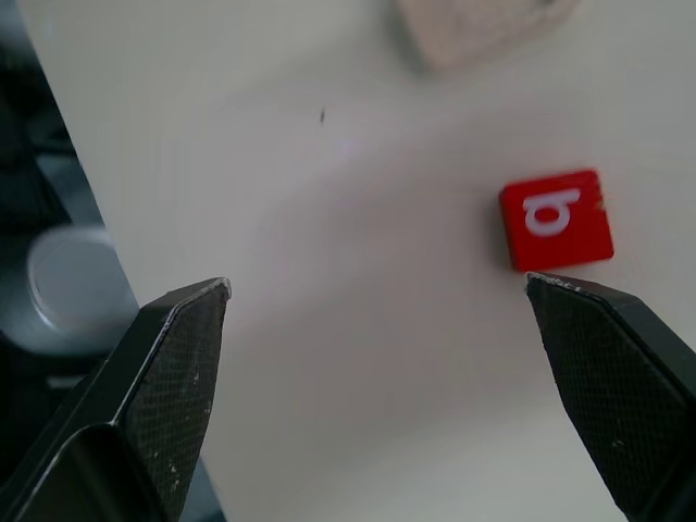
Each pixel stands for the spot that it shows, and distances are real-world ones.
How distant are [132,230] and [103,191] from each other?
0.02 metres

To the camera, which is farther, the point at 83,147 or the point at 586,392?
the point at 83,147

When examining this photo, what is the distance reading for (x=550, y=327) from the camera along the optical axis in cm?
9.2

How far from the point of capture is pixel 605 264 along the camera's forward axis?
0.14 meters

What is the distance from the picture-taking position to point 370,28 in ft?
0.52

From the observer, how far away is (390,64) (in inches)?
6.12

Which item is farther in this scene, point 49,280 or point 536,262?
point 49,280

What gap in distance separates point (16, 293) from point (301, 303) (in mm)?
238

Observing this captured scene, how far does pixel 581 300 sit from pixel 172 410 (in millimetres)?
75

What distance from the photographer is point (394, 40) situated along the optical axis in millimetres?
155

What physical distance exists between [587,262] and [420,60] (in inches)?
3.54

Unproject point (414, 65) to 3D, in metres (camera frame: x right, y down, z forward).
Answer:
(0.026, -0.070, 0.153)

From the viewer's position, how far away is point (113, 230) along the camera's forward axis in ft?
0.57

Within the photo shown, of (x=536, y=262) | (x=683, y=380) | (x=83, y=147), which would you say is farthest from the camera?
(x=83, y=147)

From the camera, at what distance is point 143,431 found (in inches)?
2.37

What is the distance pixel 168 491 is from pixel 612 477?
7.3 cm

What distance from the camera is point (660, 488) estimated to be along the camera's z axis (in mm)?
61

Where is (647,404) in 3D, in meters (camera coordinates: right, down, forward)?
(0.045, 0.021, 0.063)

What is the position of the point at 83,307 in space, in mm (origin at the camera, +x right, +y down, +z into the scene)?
(-186, 33, 302)

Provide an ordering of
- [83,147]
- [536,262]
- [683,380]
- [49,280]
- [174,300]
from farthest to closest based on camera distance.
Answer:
[49,280] > [83,147] > [536,262] > [174,300] > [683,380]

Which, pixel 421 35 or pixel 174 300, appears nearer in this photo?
pixel 174 300

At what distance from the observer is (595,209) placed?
13.3 cm

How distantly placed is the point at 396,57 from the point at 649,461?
142mm
